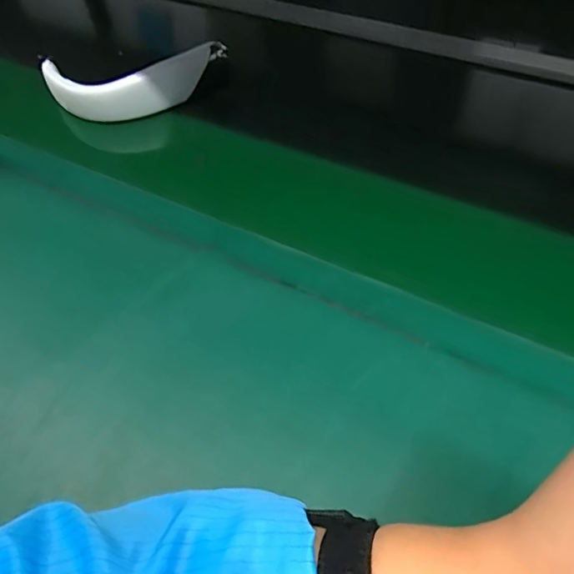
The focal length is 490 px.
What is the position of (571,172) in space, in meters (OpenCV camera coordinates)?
(0.715, -0.288, 1.221)

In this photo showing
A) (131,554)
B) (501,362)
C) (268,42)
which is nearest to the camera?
(131,554)

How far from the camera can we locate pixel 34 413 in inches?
13.72

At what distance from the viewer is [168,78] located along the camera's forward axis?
22.44 inches

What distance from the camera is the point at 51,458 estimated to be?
33.0 cm

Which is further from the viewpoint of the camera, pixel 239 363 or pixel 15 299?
pixel 15 299

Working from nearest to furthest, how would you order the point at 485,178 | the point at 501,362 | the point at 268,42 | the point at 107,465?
the point at 107,465, the point at 501,362, the point at 268,42, the point at 485,178

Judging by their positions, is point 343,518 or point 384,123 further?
point 384,123

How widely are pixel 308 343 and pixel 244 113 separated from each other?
2.882 feet

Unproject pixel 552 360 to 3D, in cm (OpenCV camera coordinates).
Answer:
(19.4, 5.3, 35.6)

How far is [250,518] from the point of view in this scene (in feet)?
0.685

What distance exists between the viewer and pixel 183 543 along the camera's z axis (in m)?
0.202

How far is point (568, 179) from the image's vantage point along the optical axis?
1.224 m

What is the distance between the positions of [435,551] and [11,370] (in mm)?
325

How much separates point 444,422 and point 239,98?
947 mm

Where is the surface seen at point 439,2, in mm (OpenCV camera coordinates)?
(371, -695, 1187)

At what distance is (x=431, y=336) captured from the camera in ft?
1.233

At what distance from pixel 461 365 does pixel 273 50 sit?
0.934 meters

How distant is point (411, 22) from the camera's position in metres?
1.228

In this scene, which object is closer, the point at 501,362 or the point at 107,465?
the point at 107,465

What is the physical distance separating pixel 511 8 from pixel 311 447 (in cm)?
123.9

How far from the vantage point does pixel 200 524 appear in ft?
0.681
